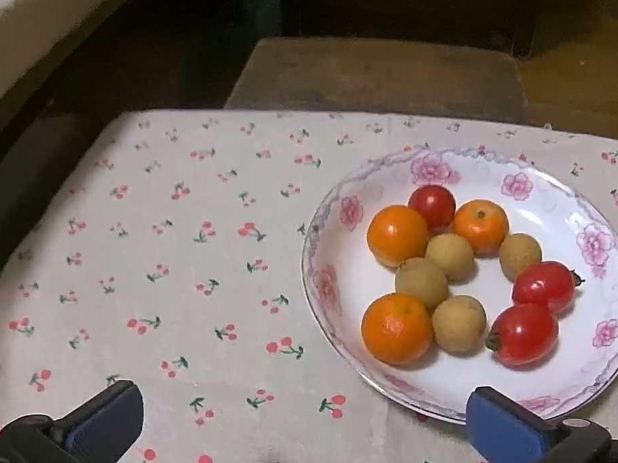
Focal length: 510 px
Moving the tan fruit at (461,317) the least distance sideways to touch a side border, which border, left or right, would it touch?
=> right
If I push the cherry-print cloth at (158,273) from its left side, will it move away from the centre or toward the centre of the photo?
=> toward the centre
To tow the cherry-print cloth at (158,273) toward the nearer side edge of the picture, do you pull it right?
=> no
